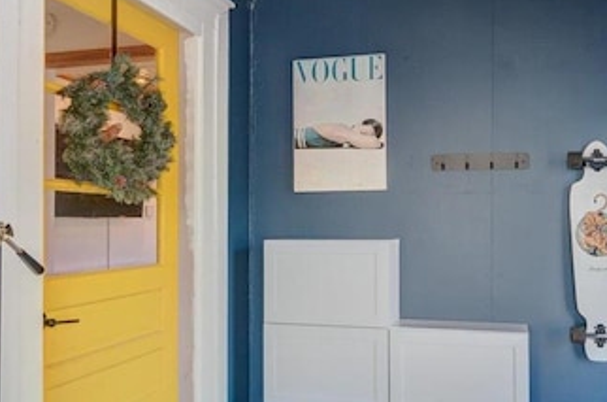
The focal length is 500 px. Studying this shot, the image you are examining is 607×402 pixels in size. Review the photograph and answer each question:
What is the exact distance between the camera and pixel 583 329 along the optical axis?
6.47ft

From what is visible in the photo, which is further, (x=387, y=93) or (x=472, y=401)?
(x=387, y=93)

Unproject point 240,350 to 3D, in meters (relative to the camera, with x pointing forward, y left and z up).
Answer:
(2.51, 0.28, -0.73)

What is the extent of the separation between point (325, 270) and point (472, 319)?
28.0 inches

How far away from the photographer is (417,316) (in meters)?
2.27

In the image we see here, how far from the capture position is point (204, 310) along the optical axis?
2.31 m

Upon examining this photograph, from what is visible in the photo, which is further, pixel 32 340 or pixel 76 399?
pixel 76 399

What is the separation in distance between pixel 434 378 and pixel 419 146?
1.05 m

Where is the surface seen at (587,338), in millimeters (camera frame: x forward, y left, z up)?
(1945, -1223, -593)

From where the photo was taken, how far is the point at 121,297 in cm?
208

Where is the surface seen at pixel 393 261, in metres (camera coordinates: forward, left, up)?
(2.23, -0.42, -0.28)

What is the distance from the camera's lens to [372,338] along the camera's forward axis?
2166 millimetres

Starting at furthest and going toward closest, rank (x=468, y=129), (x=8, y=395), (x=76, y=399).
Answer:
(x=468, y=129), (x=76, y=399), (x=8, y=395)

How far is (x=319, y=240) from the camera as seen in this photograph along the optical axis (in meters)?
2.36

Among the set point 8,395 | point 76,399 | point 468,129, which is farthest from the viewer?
point 468,129

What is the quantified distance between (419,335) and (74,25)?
1.73 m

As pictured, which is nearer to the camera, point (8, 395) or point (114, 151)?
point (8, 395)

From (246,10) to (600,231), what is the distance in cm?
199

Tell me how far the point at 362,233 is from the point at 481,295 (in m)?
0.63

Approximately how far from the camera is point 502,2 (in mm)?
2205

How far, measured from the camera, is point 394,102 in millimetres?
2359

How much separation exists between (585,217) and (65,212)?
202cm

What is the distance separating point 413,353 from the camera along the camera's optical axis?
2.09 metres
